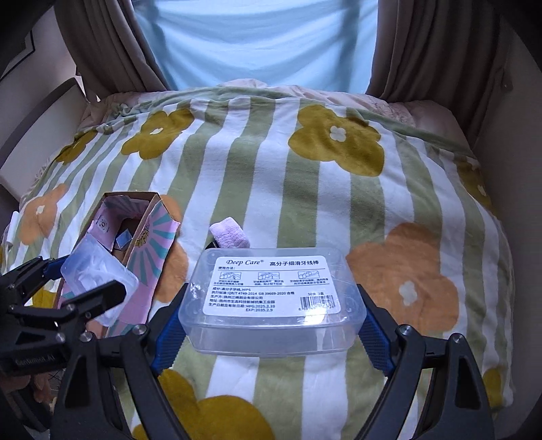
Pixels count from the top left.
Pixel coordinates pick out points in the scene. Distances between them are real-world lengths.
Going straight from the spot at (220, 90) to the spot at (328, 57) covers 514 mm.
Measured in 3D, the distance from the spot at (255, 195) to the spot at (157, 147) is 339 mm.
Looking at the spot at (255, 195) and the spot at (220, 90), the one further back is the spot at (220, 90).
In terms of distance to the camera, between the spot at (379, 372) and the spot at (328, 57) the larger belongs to the spot at (328, 57).
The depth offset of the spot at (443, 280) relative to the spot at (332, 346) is 212 mm.
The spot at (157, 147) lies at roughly 488 mm from the camera.
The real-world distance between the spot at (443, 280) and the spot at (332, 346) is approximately 384 mm.
